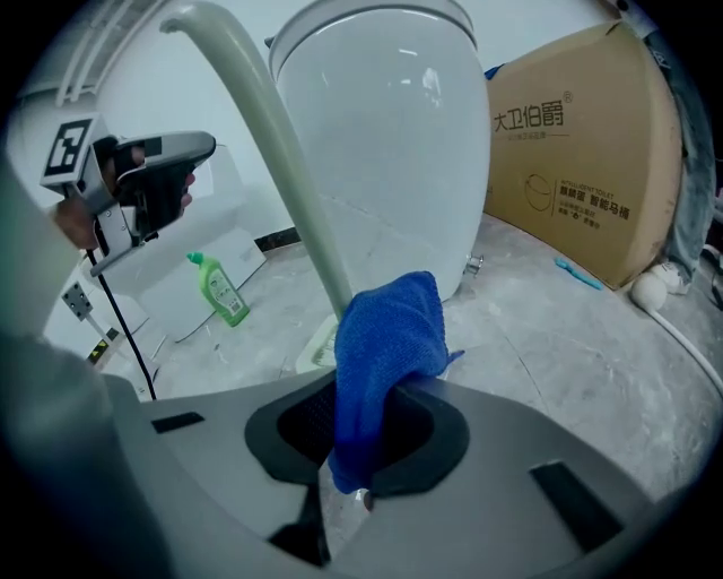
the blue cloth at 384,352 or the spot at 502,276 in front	blue cloth at 384,352
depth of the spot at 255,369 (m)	0.30
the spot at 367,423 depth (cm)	8
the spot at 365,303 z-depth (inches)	4
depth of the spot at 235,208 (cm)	60
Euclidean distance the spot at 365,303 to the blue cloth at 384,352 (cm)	3
